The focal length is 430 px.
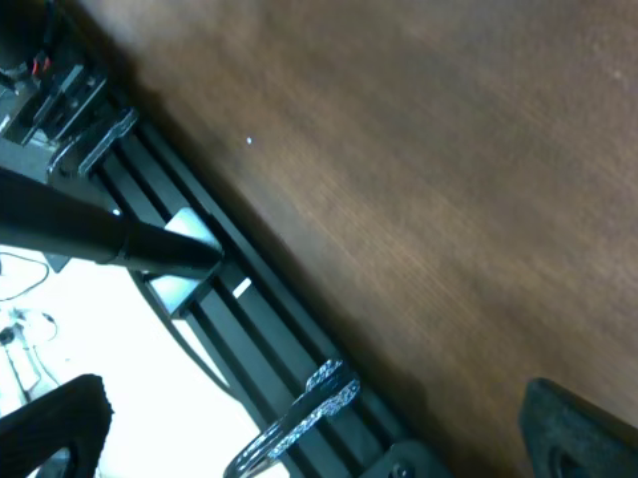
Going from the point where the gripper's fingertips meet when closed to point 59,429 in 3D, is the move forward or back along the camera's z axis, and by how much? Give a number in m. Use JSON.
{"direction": "back", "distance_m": 0.018}

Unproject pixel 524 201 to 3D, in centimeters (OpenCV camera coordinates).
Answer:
(10.1, -1.9, 21.3)

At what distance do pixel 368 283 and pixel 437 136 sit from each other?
89 millimetres

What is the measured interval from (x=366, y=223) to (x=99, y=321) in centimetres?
19.8

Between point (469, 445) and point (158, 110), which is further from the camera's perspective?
point (158, 110)

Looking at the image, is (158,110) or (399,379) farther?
(158,110)

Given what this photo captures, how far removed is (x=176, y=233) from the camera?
9.49 inches

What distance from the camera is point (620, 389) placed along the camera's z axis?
183 mm

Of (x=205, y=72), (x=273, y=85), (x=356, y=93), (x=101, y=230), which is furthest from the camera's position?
(x=205, y=72)

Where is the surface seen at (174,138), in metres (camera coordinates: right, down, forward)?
(-0.103, -0.072, 0.308)

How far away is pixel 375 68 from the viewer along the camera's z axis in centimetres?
25.9

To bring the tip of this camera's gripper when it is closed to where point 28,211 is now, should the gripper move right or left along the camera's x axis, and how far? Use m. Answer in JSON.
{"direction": "left", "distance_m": 0.109}

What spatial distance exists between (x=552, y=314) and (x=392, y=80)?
153mm

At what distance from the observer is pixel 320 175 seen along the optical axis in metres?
0.258

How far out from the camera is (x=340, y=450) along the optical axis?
197 mm

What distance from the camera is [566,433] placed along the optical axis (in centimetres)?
7.9

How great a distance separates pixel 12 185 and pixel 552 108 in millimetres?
243

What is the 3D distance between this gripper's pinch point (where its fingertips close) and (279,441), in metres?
0.117

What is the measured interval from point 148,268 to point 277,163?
0.101m

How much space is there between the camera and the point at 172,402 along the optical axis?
0.261 metres

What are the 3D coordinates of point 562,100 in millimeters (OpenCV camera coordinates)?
(123, -70, 216)

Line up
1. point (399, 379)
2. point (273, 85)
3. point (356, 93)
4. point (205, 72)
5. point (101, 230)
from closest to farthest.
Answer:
point (101, 230)
point (399, 379)
point (356, 93)
point (273, 85)
point (205, 72)

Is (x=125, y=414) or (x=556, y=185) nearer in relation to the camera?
(x=556, y=185)

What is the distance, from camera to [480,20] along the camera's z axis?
0.240 m

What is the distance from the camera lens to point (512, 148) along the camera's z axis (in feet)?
0.722

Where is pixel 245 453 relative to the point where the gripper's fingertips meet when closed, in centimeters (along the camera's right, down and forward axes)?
(-3.3, 6.3, 10.1)

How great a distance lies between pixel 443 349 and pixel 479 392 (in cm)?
2.5
